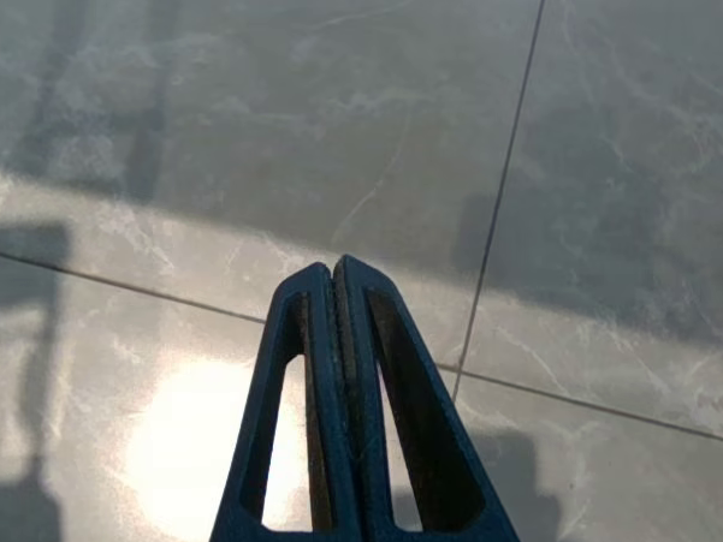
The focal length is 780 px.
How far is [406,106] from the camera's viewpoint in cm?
71.9

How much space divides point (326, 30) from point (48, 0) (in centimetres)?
26.8

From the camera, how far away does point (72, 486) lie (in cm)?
61.8

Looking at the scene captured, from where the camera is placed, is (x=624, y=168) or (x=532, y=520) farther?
(x=624, y=168)

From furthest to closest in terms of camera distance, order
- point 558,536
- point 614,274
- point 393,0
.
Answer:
1. point 393,0
2. point 614,274
3. point 558,536

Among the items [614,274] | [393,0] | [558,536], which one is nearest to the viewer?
[558,536]

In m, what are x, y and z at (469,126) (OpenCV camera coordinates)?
(0.094, -0.127, 0.716)

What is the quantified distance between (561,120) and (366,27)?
0.197 meters

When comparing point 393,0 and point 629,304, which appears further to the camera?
point 393,0

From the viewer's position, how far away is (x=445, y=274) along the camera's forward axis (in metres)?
0.681

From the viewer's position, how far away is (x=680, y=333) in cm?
67.8

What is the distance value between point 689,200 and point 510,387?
0.756 feet

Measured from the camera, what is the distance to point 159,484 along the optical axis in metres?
0.623

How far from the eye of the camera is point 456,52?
0.734m

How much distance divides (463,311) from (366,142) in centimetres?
17.6

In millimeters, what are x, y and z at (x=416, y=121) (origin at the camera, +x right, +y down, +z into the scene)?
(47, -132, 715)

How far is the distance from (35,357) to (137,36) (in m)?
0.315

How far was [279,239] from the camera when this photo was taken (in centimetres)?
68.1

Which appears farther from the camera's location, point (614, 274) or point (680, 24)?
point (680, 24)

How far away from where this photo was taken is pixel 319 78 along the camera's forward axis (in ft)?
2.365

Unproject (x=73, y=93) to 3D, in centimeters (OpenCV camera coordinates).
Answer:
(-26.9, -16.5, 70.3)

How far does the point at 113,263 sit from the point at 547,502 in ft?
1.380

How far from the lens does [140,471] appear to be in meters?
0.625
